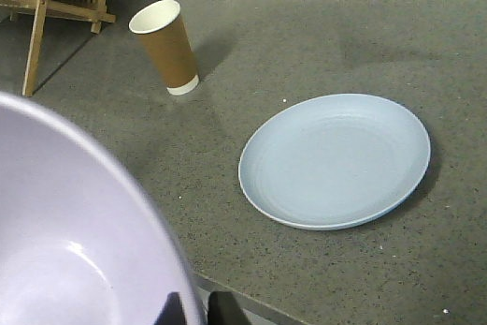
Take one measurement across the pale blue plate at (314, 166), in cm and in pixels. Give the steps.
Physical span ≈ 21.9 cm
Opposite edges: (240, 181), (429, 143)
Span in pixels = √((429 - 240)² + (181 - 143)²) = 193 px
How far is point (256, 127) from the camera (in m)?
0.692
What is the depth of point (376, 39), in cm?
73.7
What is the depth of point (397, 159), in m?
0.552
